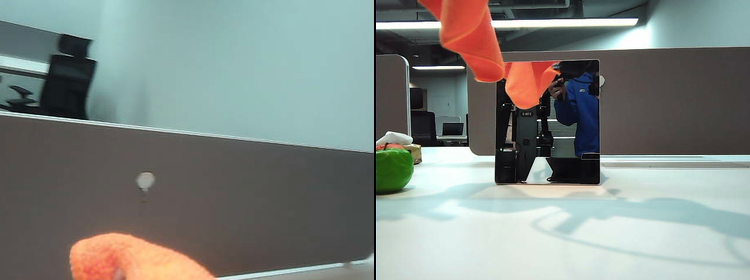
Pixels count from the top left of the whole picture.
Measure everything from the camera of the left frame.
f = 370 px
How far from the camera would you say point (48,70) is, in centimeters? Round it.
308 centimeters.
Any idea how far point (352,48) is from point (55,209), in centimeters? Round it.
135 centimeters.
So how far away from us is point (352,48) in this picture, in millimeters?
1510 millimeters.
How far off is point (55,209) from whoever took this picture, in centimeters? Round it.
59 centimeters.
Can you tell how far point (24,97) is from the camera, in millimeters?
3242 millimeters.
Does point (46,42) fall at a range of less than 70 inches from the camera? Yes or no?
No.
